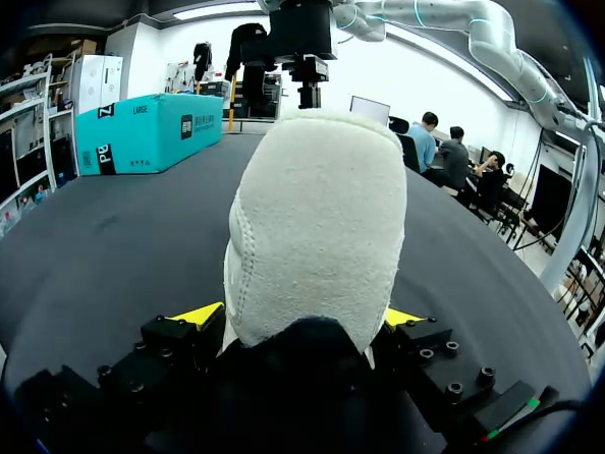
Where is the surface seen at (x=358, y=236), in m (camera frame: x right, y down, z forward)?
(0.017, 0.003, 0.064)

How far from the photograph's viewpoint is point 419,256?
0.702 ft

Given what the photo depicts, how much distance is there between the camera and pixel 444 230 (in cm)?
28.3

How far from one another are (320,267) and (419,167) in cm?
220.8

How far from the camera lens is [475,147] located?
2.960 metres

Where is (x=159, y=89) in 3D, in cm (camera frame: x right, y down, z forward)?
(-231.7, -225.6, 238.1)

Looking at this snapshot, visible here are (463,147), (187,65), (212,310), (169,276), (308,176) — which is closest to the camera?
(308,176)

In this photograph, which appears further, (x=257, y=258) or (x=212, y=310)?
(x=212, y=310)

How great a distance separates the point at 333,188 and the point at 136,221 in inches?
9.51

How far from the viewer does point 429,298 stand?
0.158 m

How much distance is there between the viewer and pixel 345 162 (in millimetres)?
63

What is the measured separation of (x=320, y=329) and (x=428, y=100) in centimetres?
393.2

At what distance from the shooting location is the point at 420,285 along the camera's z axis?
0.173 m

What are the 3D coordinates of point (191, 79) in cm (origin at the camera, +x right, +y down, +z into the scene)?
(-168.2, -226.6, 240.9)

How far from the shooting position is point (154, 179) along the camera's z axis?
30.8cm

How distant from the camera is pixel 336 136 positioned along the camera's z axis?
62 mm

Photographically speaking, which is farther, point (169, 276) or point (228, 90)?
point (228, 90)

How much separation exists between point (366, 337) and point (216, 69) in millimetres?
3473

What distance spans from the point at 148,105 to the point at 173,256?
1.014 ft

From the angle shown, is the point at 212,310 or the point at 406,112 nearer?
the point at 212,310

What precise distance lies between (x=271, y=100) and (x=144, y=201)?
259.1 centimetres

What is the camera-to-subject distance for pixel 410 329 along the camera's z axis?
0.069m

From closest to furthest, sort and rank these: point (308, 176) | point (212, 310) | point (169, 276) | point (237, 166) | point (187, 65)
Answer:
point (308, 176), point (212, 310), point (169, 276), point (237, 166), point (187, 65)
